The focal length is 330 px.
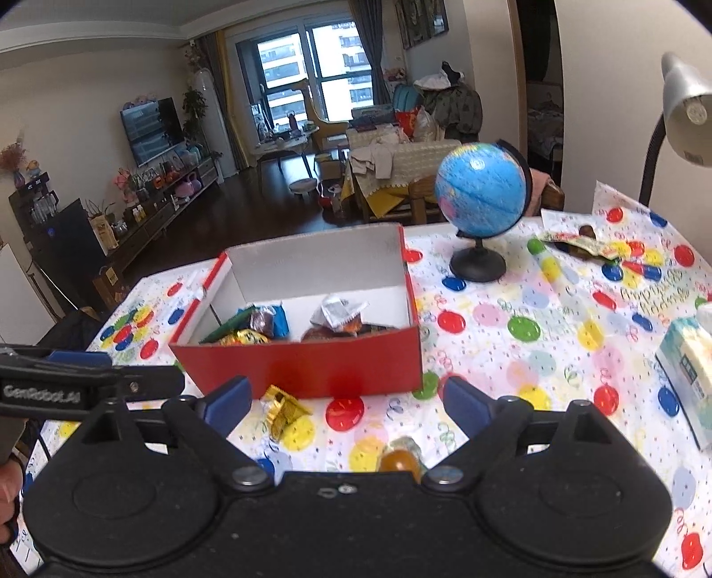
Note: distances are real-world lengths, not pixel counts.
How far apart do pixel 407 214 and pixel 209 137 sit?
346.3 centimetres

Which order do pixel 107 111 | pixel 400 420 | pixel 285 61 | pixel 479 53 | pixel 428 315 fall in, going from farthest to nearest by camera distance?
pixel 285 61 → pixel 107 111 → pixel 479 53 → pixel 428 315 → pixel 400 420

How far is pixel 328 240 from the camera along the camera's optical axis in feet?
1.586

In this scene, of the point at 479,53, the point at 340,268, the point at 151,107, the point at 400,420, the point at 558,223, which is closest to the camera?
the point at 400,420

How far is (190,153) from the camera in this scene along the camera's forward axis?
141.91 inches

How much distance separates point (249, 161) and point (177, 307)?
457.7 centimetres

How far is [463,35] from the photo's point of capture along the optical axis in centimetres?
147.2

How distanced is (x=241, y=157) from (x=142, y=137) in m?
1.725

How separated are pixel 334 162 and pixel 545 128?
2.282 metres

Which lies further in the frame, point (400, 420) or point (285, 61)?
point (285, 61)

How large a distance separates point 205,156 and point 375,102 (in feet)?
8.167

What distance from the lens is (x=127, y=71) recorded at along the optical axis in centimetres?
238.6

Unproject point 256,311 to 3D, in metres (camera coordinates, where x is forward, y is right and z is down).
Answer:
(0.446, -0.128, 0.012)

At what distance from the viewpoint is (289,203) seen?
3019 mm

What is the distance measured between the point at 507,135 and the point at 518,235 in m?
1.726

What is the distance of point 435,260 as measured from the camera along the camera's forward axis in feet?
1.840

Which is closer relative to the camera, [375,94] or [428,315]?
[428,315]

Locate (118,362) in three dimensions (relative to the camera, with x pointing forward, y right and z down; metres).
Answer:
(0.487, -0.420, 0.108)

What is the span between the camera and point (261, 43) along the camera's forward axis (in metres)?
3.620

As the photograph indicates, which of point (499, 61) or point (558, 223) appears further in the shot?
point (499, 61)

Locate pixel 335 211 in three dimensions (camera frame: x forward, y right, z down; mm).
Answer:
(2511, -112, -705)

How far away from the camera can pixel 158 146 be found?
123.61 inches

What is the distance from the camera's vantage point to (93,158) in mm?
2188
